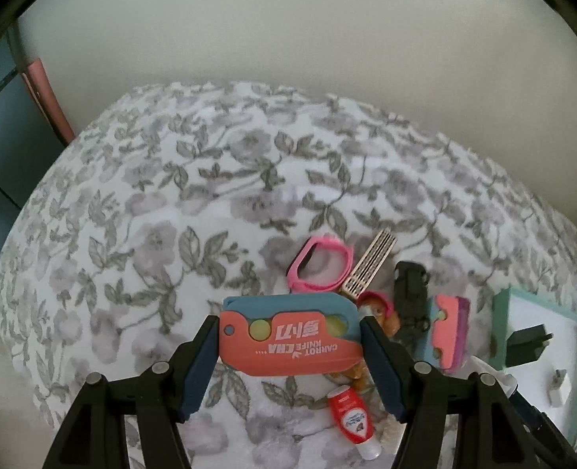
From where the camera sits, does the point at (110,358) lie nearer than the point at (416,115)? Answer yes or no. yes
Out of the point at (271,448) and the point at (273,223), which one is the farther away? the point at (273,223)
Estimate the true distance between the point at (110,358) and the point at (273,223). 234 mm
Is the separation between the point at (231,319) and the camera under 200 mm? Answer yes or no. yes
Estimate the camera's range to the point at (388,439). 146 mm
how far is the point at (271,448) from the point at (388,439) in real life 106 mm
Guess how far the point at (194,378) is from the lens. 75 mm
